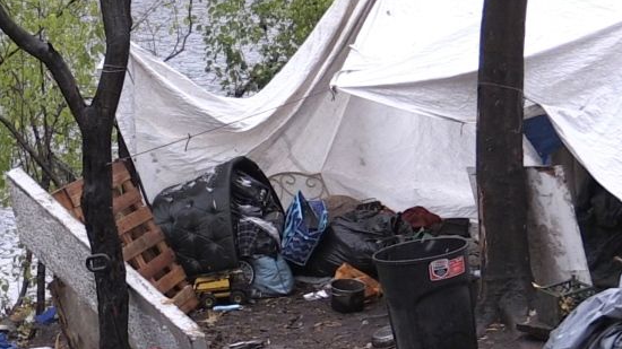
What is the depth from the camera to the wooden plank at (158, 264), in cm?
939.8
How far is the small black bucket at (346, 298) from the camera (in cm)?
886.7
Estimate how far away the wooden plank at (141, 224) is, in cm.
942.2
